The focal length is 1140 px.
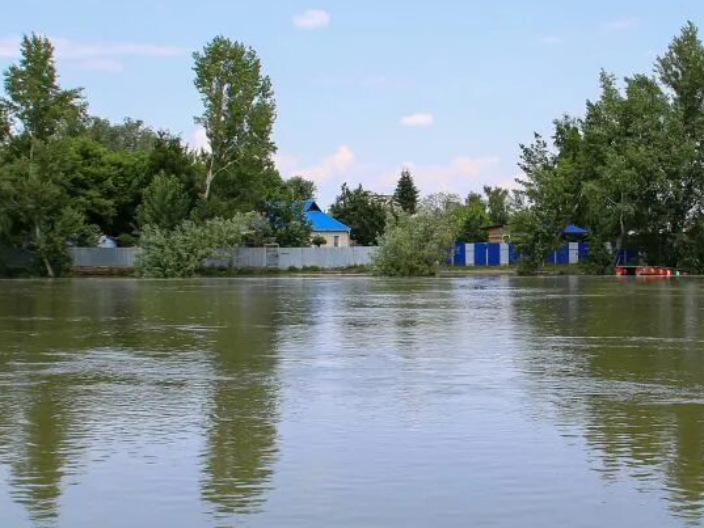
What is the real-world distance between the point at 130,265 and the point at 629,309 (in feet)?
163

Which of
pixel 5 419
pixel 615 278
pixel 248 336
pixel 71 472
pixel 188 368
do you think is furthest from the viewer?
pixel 615 278

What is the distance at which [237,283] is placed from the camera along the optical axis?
6199 cm

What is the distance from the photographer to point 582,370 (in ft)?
56.4

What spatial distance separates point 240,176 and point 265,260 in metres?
5.91

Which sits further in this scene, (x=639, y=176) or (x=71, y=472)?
(x=639, y=176)

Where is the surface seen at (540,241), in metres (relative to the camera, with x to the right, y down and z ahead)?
(13.19, -1.58, 78.80)

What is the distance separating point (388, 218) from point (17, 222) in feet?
76.4

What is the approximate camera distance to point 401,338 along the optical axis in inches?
914

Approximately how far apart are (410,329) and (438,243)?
48737mm

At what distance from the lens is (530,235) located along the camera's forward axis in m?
78.6

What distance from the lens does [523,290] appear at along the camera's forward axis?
49854 mm

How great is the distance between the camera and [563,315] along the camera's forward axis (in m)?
31.0

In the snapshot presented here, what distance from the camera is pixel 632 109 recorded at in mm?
73757

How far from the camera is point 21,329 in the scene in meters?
27.3

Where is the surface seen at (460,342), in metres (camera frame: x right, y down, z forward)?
(2.13, 1.54, 22.19)

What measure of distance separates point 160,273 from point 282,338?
4867cm

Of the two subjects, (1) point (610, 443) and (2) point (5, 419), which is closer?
(1) point (610, 443)

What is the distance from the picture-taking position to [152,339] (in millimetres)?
24018

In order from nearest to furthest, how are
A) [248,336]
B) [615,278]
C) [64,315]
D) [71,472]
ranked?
[71,472]
[248,336]
[64,315]
[615,278]

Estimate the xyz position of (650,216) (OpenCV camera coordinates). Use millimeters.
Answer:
(19544, -3130, 72884)

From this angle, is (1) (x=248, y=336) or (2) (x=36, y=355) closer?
(2) (x=36, y=355)

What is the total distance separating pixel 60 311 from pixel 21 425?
2337 centimetres
